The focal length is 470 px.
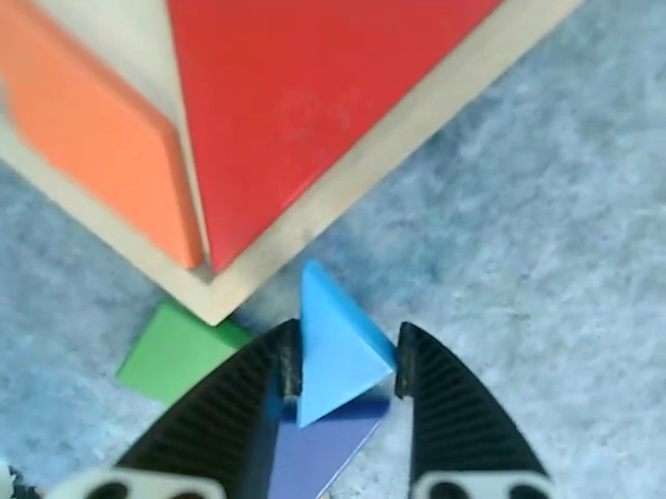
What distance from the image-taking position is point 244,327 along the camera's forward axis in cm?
13.6

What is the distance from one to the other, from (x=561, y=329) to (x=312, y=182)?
3.00 inches

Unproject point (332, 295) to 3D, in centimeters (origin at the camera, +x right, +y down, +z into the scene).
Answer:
(-0.3, 1.1, 11.2)

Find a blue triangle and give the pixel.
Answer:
[331,359]

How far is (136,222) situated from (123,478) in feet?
0.196

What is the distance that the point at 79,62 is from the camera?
0.096 meters

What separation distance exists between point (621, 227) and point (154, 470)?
0.108 meters

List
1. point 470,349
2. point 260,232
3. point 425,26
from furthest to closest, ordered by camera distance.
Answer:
1. point 470,349
2. point 260,232
3. point 425,26

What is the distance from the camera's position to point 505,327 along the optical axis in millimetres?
126

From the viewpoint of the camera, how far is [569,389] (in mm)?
133

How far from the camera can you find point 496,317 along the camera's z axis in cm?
12.4

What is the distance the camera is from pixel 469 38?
3.39 inches

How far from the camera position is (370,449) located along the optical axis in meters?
0.156

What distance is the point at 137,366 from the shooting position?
135 millimetres

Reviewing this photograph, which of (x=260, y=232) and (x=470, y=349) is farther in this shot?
(x=470, y=349)

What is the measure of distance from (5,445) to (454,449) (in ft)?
0.575

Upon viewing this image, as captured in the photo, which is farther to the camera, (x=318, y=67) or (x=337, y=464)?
(x=337, y=464)

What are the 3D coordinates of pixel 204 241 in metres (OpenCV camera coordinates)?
(-0.035, -0.002, 0.116)
